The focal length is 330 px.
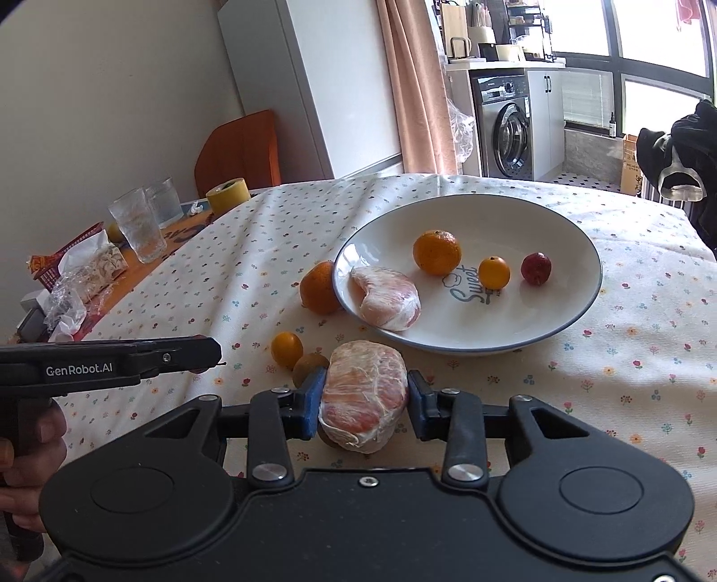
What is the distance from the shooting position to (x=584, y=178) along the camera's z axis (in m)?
2.11

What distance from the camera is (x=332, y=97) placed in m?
0.93

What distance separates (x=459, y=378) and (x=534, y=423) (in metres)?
0.13

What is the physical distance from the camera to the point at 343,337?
251mm

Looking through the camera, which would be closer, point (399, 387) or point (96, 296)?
point (399, 387)

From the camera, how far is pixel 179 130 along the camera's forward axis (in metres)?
1.08

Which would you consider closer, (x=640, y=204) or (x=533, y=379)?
(x=533, y=379)

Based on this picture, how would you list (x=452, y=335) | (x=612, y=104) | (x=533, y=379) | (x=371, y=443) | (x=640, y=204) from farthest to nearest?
(x=612, y=104)
(x=640, y=204)
(x=452, y=335)
(x=533, y=379)
(x=371, y=443)

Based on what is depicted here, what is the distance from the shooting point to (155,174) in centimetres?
108.0

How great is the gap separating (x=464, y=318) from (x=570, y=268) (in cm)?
9.5

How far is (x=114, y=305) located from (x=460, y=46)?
1773 millimetres

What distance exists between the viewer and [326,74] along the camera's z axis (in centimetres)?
88.0

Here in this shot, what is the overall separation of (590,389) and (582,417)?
2.1 cm

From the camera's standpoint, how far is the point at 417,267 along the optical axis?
291 millimetres

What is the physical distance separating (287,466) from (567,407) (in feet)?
0.56

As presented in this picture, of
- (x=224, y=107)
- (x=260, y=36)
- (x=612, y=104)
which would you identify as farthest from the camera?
(x=612, y=104)

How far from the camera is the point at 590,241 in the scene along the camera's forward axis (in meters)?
0.22

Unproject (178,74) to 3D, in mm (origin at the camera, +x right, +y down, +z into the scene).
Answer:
(-772, -895, 967)

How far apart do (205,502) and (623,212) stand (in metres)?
0.45

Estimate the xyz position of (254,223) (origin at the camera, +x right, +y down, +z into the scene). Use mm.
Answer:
(-164, -104, 454)

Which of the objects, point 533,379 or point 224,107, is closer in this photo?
point 533,379

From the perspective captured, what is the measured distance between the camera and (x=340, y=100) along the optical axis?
0.95 metres

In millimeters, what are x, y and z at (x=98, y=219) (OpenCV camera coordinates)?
(-1054, -299, 963)
